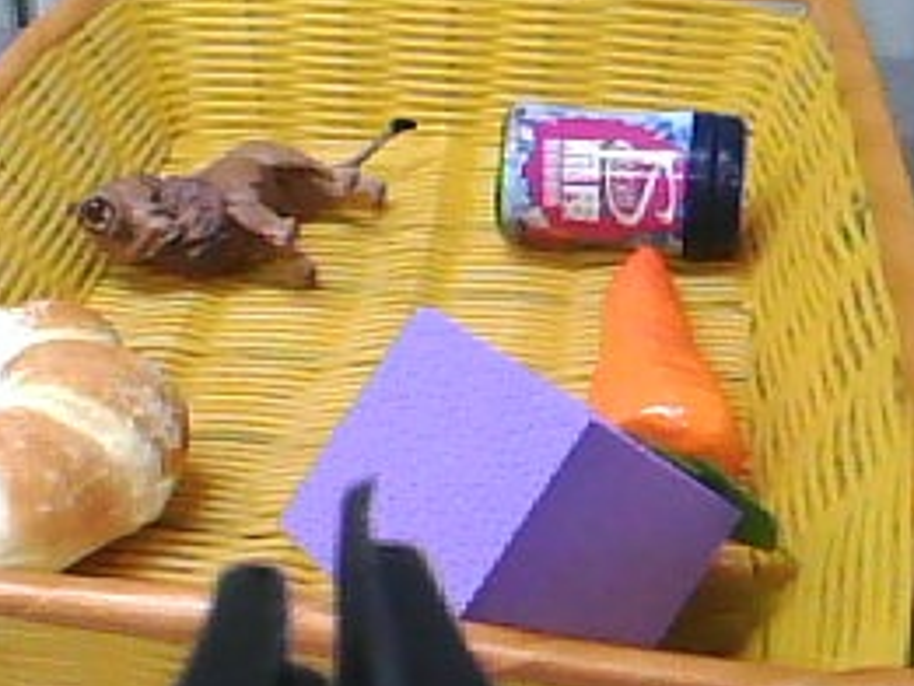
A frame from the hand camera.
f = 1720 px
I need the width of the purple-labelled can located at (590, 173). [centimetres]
4.3

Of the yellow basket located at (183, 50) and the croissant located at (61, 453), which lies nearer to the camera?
croissant

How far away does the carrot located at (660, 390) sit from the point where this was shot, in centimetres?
43.4

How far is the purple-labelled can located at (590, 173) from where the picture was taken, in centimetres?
55.4

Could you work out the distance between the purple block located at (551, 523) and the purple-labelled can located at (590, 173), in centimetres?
22.9

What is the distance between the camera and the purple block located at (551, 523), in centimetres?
34.2

